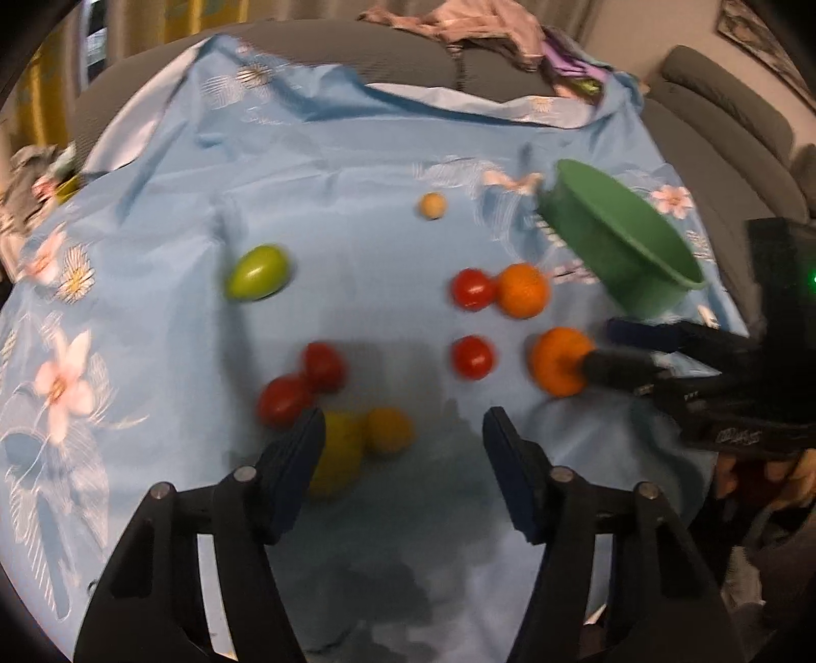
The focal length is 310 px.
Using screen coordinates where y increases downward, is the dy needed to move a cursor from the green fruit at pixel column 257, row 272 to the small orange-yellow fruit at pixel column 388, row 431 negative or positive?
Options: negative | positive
positive
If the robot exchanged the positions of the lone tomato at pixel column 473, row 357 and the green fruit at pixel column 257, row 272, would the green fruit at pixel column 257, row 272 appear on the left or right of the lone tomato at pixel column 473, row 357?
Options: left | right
right
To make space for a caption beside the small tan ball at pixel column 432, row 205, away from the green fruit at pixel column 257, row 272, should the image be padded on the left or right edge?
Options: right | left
right
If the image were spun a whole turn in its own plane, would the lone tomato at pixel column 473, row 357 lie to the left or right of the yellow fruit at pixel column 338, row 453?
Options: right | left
right
